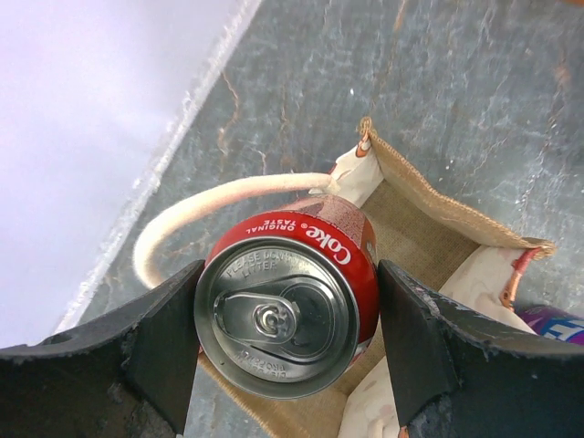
The depth of the spot at <287, 249> is 11.2 cm.
Seen from the camera, the spot at <103, 180> lies at a depth of 39.0 cm.
The depth of the spot at <339, 148> is 39.4 cm.
